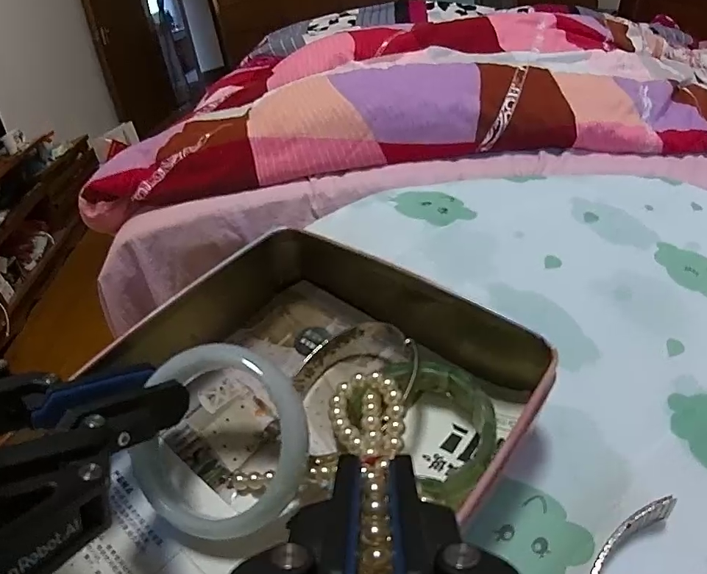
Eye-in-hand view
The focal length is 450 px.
What's nearer the camera in this picture, the surface at (618, 73) or the small silver strip at (633, 527)?
A: the small silver strip at (633, 527) B: the surface at (618, 73)
A: the small silver strip at (633, 527)
Compute the depth of the surface at (272, 180) in camera coordinates.
A: 149.0 cm B: 71.9 cm C: 16.7 cm D: 34.7 cm
B: 71.9 cm
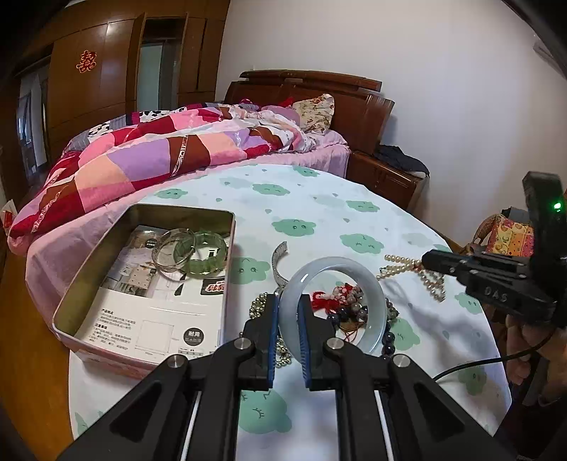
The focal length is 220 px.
What's nearer the camera in this picture, the desk at (318, 212) or the surface at (429, 199)?
A: the desk at (318, 212) B: the surface at (429, 199)
A: the desk at (318, 212)
Compute the depth of the surface at (178, 285) in camera coordinates.
A: 12.5 cm B: 4.5 cm C: 20.9 cm D: 7.5 cm
C: 20.9 cm
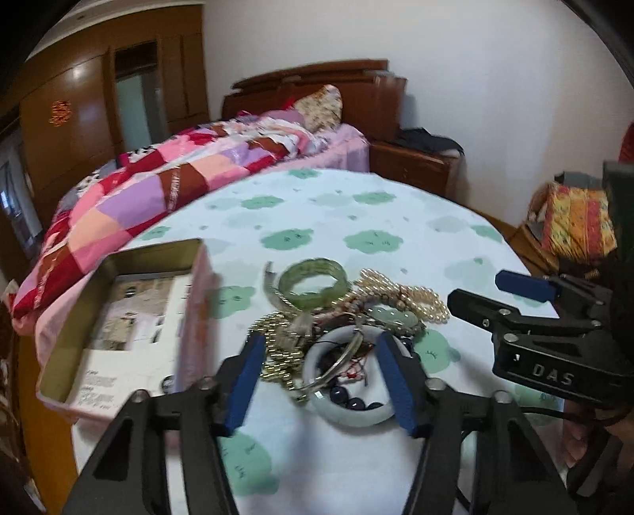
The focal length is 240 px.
What's nearer the camera in this picture, the surface at (258, 152) or the open pink tin at (119, 316)?
A: the surface at (258, 152) B: the open pink tin at (119, 316)
B: the open pink tin at (119, 316)
Compute the depth of the surface at (177, 460) in camera coordinates.
A: 5.7 cm B: 10.5 cm
B: 10.5 cm
